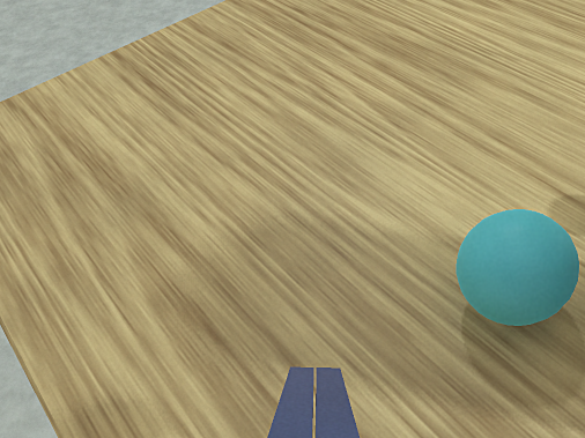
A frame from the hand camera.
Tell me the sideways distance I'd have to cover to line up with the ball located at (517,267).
right 0.067 m
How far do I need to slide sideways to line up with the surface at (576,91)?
right 0.140 m
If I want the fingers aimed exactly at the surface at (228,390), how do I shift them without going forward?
left 0.033 m, down 0.025 m
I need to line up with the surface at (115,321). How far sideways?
left 0.085 m
